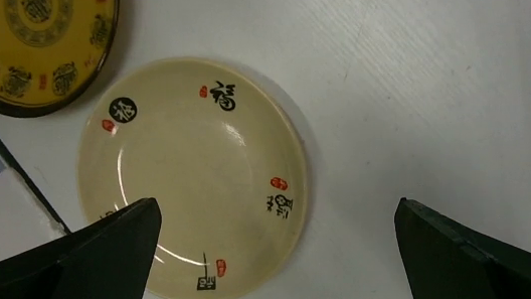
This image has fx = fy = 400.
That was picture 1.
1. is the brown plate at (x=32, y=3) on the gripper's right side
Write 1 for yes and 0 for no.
0
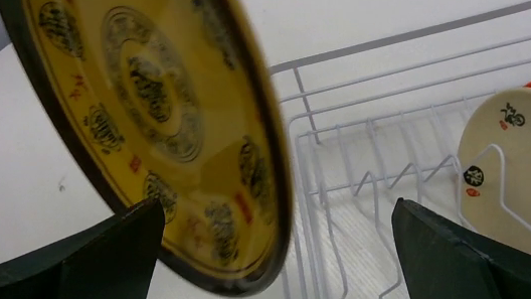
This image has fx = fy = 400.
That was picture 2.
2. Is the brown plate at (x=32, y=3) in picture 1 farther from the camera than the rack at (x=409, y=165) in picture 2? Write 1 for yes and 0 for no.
0
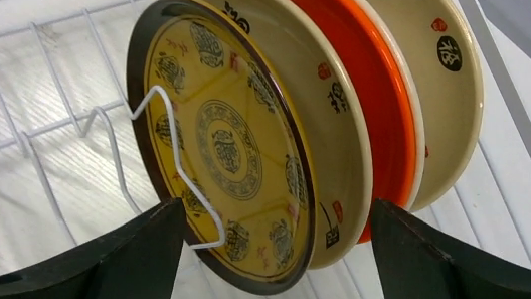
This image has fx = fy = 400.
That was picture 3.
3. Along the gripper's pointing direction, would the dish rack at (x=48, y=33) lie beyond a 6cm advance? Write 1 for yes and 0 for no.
1
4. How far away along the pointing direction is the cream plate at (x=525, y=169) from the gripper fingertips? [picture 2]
8.7cm
